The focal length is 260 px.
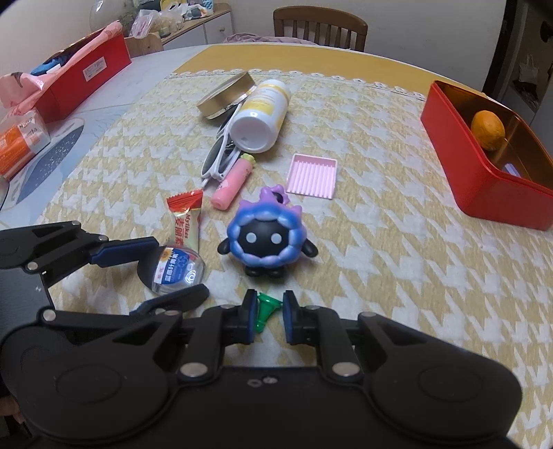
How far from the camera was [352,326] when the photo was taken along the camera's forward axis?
8.9 cm

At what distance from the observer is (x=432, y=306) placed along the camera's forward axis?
0.161 metres

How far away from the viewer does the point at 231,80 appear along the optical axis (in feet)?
0.913

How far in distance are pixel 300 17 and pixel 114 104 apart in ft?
3.014

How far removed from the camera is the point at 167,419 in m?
0.039

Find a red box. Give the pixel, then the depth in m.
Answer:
(484, 186), 0.168 m

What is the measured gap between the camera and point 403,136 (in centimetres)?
26.5

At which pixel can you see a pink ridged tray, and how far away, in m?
(312,176), 0.229 m

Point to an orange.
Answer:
(489, 129)

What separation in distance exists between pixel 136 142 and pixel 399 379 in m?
0.350

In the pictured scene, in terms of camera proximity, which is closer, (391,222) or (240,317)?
(240,317)

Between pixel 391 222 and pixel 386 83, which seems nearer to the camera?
pixel 391 222

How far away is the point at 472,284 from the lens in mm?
165

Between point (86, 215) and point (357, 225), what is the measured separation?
0.271m

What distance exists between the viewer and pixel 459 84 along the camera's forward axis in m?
0.378

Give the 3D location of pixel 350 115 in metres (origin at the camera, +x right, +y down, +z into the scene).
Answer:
(0.101, -0.152, 0.288)

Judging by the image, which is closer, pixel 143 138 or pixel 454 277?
pixel 454 277

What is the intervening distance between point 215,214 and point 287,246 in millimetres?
86

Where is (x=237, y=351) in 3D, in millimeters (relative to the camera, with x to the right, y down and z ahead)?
(-22, 75, 156)

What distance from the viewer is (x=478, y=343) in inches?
5.48
